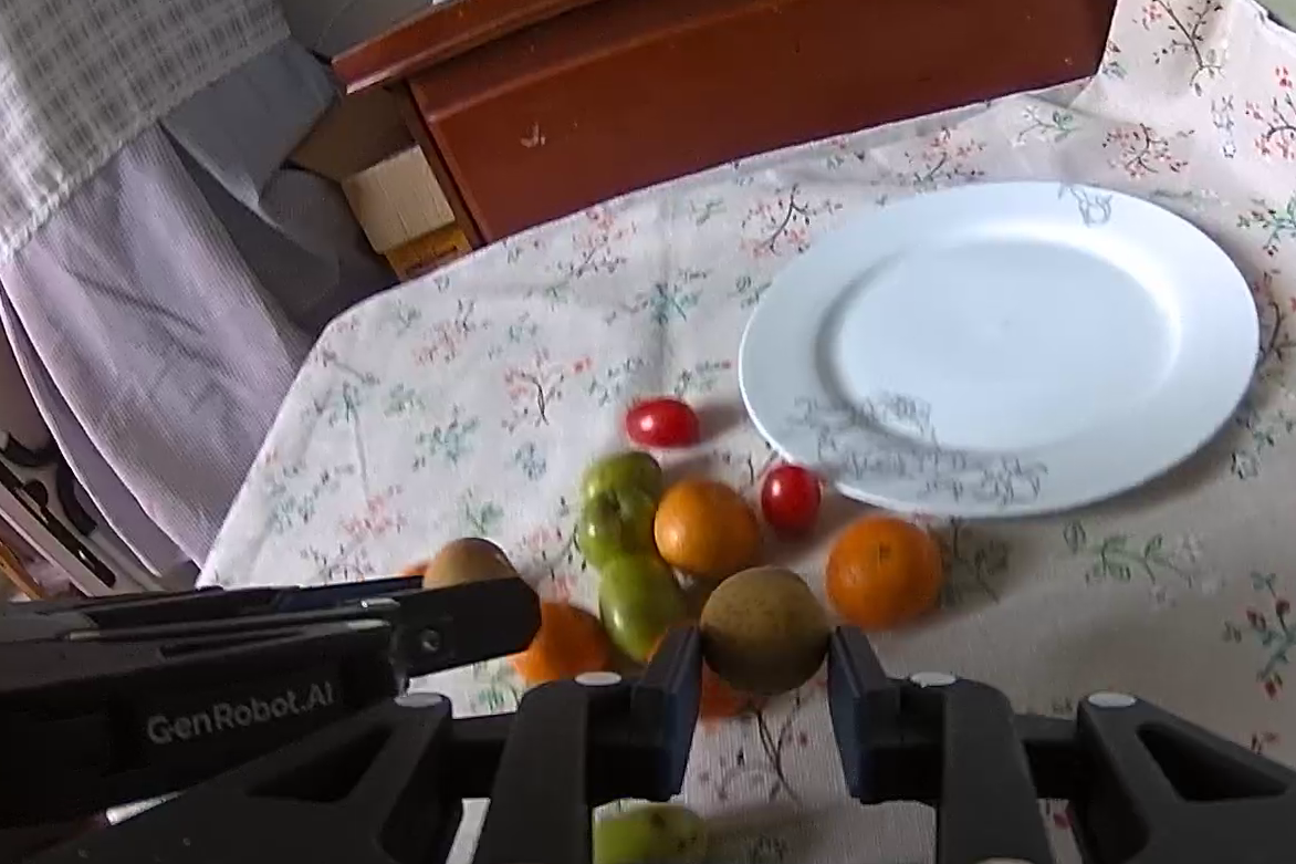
Is the bigger orange located at [707, 532] less than 0.014m wide from edge to edge?
[1] Yes [2] No
[2] No

Which side of the image would the bigger orange located at [707, 532] move toward on its way to the white plate located at [1033, 347], the left or the right?
[1] left [2] right
[2] right

Which horizontal direction in the frame leads the green fruit located at [639, 592] to the white plate located at [1033, 347]?
[1] right [2] left
[1] right

If the robot picked up the white plate located at [1033, 347], which way would it have to carry it in the image to reach the bigger orange located at [707, 532], down or up?
[1] up [2] down
[2] down

Is the green fruit located at [639, 592] down or up from the white plate located at [1033, 347] as it appears in the image?
[1] down [2] up
[1] down

